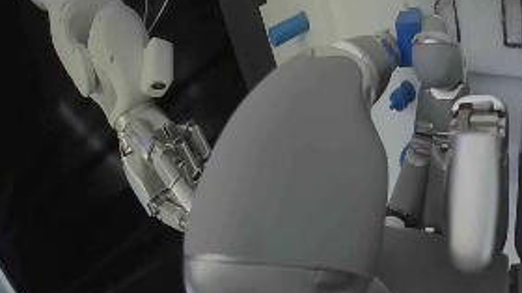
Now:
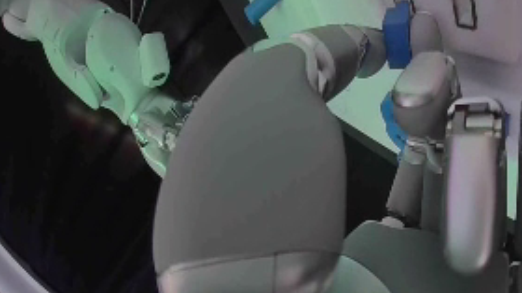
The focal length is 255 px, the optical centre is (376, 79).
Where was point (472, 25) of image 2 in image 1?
[521, 42]
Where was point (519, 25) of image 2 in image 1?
out of view
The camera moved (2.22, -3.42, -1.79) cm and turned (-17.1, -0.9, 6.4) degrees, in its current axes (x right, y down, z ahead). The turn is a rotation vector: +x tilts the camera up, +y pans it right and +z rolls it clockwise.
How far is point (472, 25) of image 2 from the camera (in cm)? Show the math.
Match in image 1: (521, 42)
Lens distortion: too large to triangulate
Depth ≈ 12.2 cm
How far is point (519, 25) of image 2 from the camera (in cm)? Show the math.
Match in image 1: out of view, so can't triangulate
Depth ≈ 10.8 cm
